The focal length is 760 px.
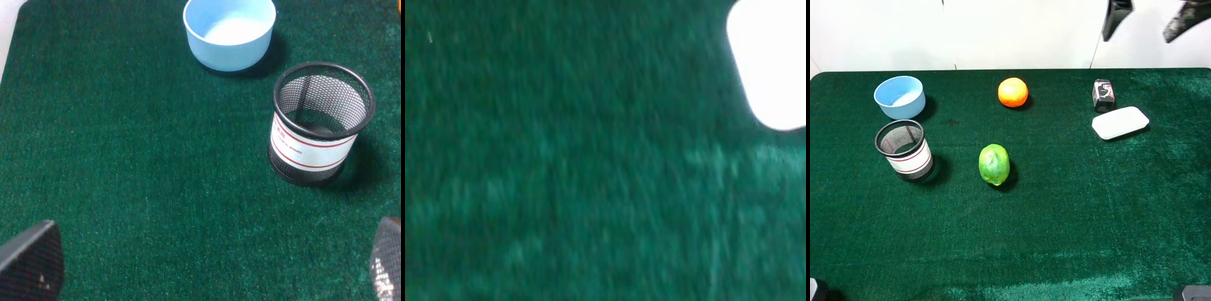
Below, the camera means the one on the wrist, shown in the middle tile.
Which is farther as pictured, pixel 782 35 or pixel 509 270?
pixel 509 270

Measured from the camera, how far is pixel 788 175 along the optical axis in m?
0.370

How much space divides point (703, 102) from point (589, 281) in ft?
0.352

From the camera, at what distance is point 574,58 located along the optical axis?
0.375m

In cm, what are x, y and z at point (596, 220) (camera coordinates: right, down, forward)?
(-0.5, 3.5, 38.7)

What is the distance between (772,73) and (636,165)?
0.276ft

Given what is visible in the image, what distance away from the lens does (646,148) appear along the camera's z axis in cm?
37.8

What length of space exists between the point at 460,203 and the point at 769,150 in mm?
157

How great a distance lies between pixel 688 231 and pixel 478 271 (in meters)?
0.109

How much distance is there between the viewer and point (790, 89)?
0.339 meters

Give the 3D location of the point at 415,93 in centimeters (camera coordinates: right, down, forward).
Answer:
(-9.4, -2.9, 38.9)

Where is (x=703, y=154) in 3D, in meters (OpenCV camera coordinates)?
(0.048, 0.002, 0.374)

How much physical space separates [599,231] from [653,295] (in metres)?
0.042

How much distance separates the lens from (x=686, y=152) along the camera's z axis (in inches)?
14.78

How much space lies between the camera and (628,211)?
0.384 m

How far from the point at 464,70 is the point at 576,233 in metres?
0.098

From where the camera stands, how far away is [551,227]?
1.282ft

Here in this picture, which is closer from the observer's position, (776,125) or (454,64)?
(776,125)

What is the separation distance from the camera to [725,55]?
1.198 feet

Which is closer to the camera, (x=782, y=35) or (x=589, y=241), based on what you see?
(x=782, y=35)

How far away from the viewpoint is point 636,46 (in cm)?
37.0
